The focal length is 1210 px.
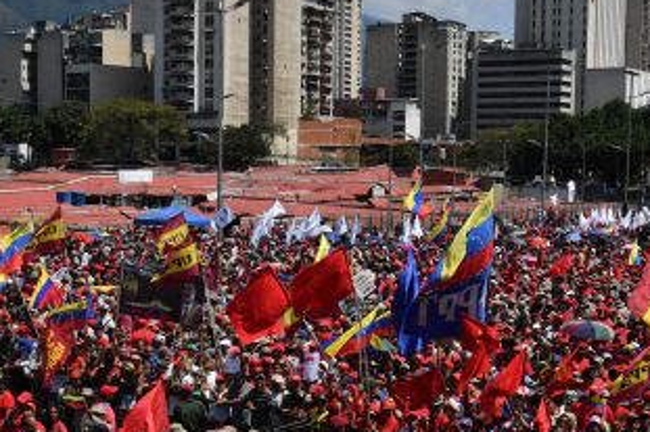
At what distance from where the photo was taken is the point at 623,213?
52.1 m

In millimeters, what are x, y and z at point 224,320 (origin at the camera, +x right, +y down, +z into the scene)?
(-1743, 1822, 21096)

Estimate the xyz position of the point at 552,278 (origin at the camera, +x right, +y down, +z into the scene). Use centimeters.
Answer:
(500, 138, 2652)

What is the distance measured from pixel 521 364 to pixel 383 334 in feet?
15.1

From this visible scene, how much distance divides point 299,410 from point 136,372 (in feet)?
8.72

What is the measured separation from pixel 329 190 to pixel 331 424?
53.3 meters

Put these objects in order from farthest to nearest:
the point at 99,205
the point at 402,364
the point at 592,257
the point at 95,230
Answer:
1. the point at 99,205
2. the point at 95,230
3. the point at 592,257
4. the point at 402,364

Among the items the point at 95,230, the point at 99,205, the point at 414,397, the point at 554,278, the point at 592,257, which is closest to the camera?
the point at 414,397

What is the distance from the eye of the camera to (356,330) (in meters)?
15.3

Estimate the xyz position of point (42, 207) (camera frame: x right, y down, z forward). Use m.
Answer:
(-11.14, -0.31, 48.24)

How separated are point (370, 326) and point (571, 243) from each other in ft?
74.3

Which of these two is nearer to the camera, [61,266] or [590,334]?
[590,334]

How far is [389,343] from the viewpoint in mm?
18493

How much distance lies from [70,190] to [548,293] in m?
34.2

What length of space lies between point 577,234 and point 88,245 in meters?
15.0

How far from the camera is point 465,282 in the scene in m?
14.5

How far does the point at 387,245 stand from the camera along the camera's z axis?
1451 inches

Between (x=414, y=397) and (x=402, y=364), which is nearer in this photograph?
(x=414, y=397)

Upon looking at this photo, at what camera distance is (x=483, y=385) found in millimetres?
14739

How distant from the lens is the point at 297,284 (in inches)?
587

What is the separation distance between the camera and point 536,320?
69.2 ft

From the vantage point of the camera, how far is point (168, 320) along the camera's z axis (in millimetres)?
15749

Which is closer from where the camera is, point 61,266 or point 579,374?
point 579,374
